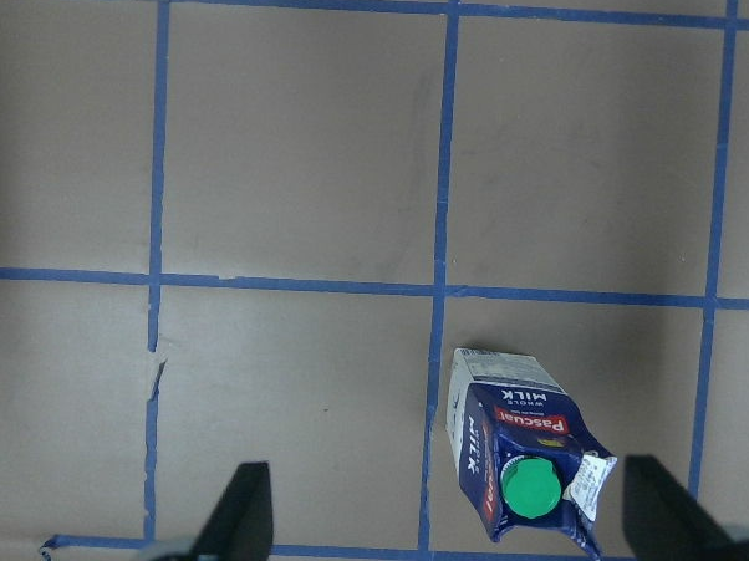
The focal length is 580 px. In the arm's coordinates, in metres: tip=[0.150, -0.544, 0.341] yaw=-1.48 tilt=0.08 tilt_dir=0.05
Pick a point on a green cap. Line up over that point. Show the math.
Green cap: at (529, 480)
Where the gripper would land: (415, 325)
Error right in the picture ≈ 0.057 m
Error up in the picture ≈ -0.063 m
Picture right, in the arm's axes = (cos(yaw), sin(yaw)) = (cos(-1.48), sin(-1.48)) = (0.091, -0.996)
Picture up, in the arm's axes = (-sin(yaw), cos(yaw)) = (0.996, 0.091)
Move = error right · picture right + error up · picture up = 0.057 · (0.091, -0.996) + (-0.063) · (0.996, 0.091) = (-0.058, -0.063) m
Goal = tip + move = (0.150, -0.544) + (-0.058, -0.063) = (0.092, -0.607) m
Length of the move = √((-0.058)² + (-0.063)²) = 0.086 m
Lined up to begin with (within 0.02 m)? 0.086 ≥ 0.02, so no
